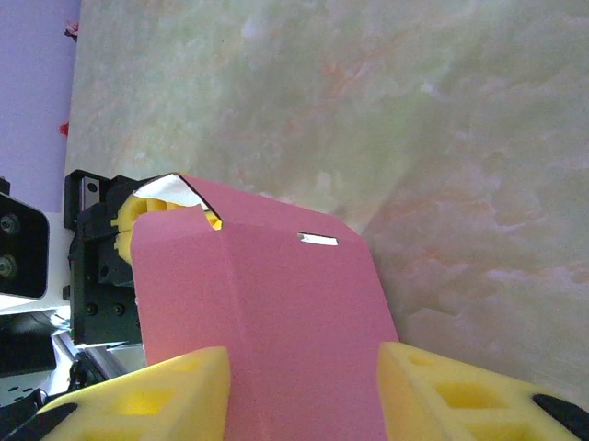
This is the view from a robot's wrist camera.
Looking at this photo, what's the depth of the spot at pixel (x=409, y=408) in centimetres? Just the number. 6.9
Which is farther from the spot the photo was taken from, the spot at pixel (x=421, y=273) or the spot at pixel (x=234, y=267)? spot at pixel (x=421, y=273)
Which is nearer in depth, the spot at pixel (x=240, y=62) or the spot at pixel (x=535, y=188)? spot at pixel (x=535, y=188)
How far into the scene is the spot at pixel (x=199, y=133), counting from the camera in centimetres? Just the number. 35.7
